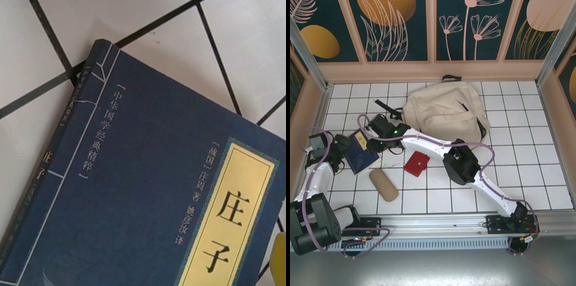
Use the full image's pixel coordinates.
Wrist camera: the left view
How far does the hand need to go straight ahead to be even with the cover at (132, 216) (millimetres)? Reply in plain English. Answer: The fingertips would come level with the cover at (132, 216) after a forward move of 56 millimetres.
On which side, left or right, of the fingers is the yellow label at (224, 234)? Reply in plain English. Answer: Horizontally, the yellow label at (224, 234) is offset from the gripper to the right.
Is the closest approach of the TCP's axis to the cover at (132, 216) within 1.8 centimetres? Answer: nope
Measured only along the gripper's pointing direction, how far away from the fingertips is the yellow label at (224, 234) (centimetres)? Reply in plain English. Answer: The forward offset of the yellow label at (224, 234) from the gripper's fingertips along the gripper's axis is 6 centimetres.
